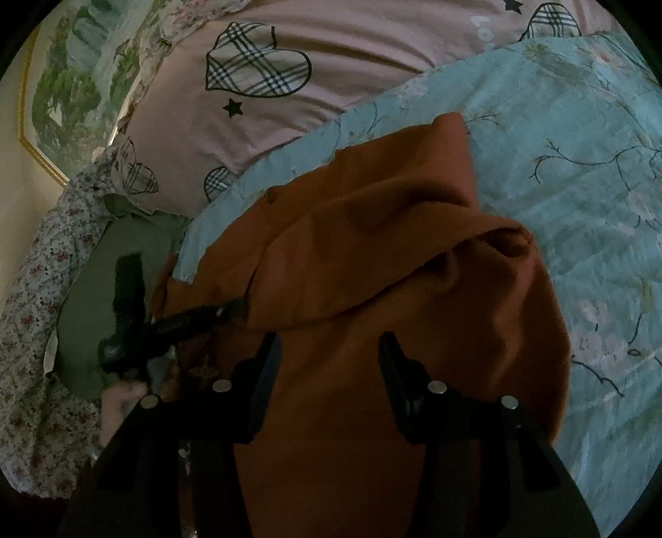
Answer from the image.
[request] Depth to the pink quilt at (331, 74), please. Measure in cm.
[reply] 33.3 cm
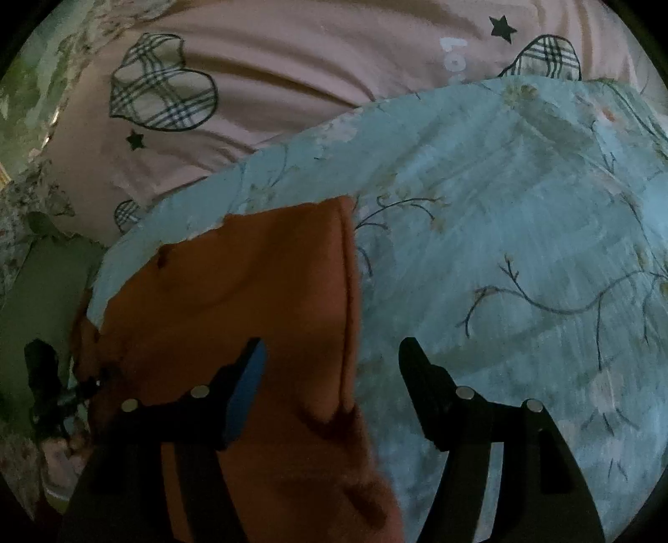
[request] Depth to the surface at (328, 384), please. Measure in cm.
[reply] 13.7 cm
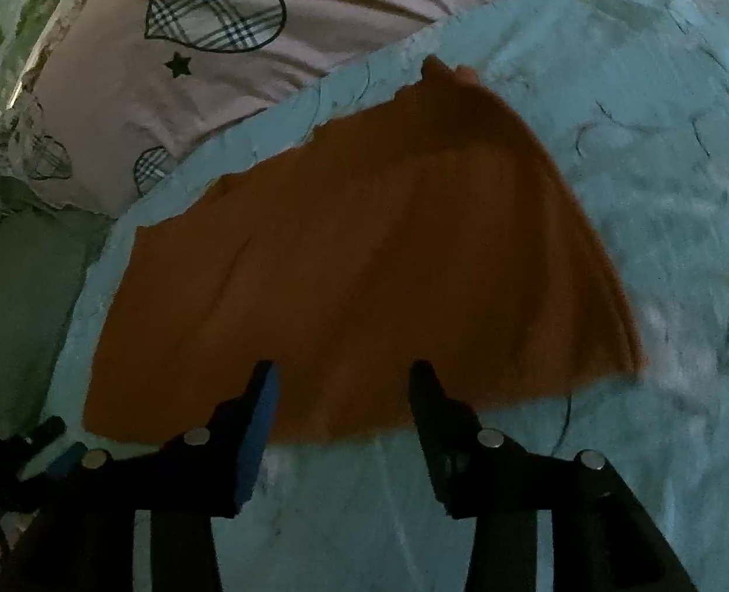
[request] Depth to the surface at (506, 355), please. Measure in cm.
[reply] 14.2 cm
